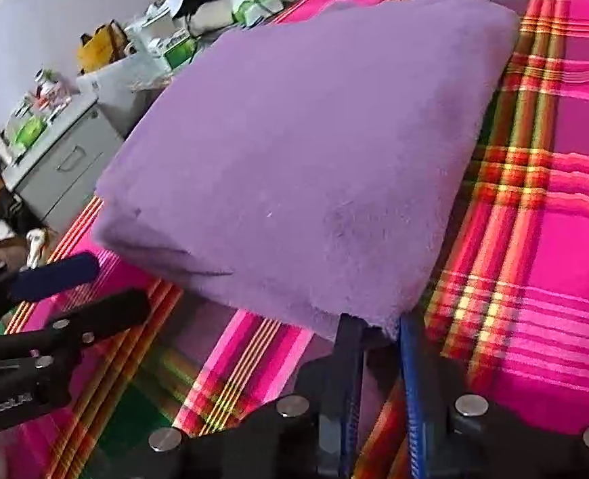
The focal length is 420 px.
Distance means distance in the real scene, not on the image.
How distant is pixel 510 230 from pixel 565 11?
0.20 meters

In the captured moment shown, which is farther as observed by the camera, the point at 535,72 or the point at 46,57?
the point at 46,57

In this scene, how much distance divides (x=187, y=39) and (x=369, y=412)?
97.1 centimetres

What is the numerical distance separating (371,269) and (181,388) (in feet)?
0.30

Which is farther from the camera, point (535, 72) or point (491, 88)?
point (535, 72)

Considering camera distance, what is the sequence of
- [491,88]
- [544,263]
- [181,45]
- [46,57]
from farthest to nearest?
1. [46,57]
2. [181,45]
3. [491,88]
4. [544,263]

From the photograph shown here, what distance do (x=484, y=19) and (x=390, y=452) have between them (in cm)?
20.0

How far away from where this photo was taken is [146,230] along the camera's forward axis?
19.4 centimetres

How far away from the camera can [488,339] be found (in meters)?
0.12

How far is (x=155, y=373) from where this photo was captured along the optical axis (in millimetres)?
170

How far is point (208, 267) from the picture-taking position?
0.17m

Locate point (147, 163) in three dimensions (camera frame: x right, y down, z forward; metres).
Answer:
(-0.082, -0.040, 0.217)

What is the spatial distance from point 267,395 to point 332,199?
0.07 m

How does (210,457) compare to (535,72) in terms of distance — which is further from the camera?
(535,72)

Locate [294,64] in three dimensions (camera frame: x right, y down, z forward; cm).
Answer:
(-0.3, -9.2, 20.7)

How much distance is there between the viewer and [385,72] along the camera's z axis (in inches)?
6.69

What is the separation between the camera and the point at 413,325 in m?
0.11

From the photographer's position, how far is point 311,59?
0.20 metres

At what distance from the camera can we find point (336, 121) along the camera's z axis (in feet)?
0.54

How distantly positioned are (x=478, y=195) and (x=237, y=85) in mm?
141

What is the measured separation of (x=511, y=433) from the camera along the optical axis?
65 mm

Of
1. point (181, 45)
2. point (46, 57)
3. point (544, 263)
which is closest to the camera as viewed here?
point (544, 263)

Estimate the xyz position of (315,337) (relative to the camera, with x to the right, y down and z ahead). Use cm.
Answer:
(0.7, 3.5, 14.8)
